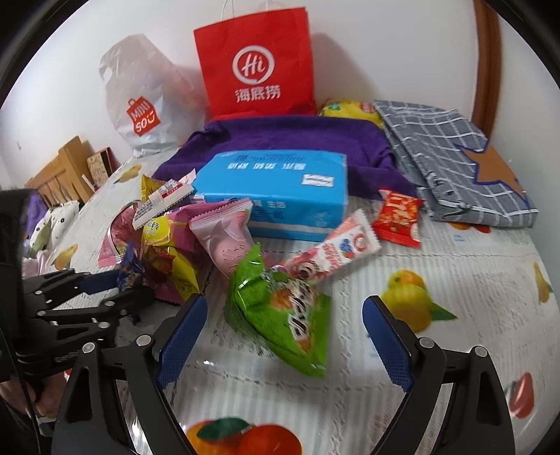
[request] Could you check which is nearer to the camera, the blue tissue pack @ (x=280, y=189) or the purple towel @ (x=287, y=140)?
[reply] blue tissue pack
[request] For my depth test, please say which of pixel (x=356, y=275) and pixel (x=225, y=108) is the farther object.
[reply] pixel (x=225, y=108)
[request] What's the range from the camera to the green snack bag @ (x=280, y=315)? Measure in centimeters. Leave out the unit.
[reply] 11.9
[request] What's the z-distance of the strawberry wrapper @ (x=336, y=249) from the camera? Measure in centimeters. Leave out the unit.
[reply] 16.6
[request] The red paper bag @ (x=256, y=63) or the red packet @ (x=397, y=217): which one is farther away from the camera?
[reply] red paper bag
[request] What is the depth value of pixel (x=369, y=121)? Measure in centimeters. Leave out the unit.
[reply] 34.7
